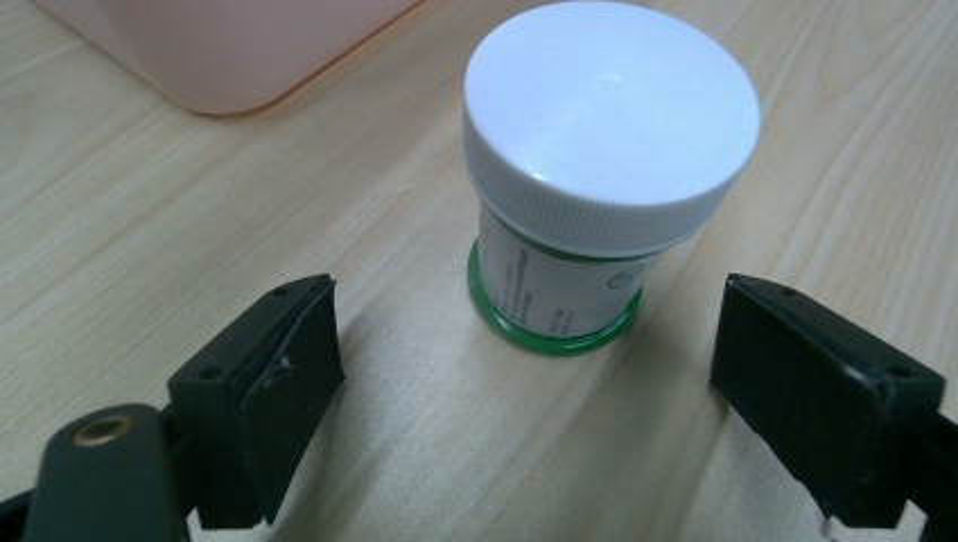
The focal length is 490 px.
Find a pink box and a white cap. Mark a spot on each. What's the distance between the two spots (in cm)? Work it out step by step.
Pink box: at (224, 53), depth ≈ 12.2 cm
White cap: at (611, 132), depth ≈ 6.3 cm
Difference in the image plane ≈ 8.9 cm
Depth difference = 12.2 − 6.3 = 5.9 cm
Total distance = √(difference in the image plane² + depth difference²) = √(8.9² + 5.9²) = 10.7 cm
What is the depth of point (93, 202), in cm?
12.4
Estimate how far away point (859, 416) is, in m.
0.060
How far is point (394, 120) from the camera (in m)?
0.141
